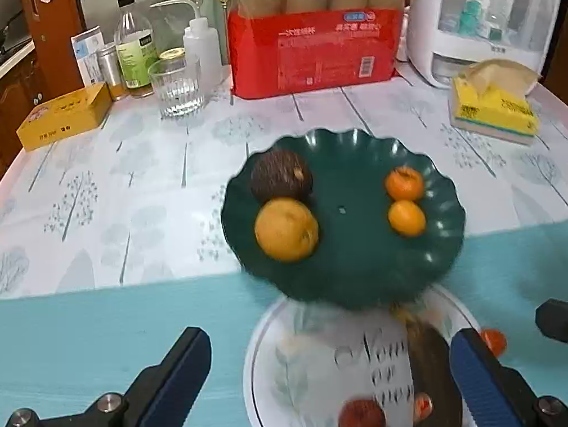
1. If you stood behind the lens, would the dark avocado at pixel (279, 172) be on your right compared to the white dispenser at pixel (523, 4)?
no
2. If both were identical tools, which would look smaller to this wrist camera, the dark avocado or the white dispenser?
the white dispenser
3. Does hugging the right side of the frame give less or more clearance from the white dispenser than hugging the left side?
less
4. With equal real widths, which would appear wider in the image: the white dispenser or the dark avocado?
the dark avocado
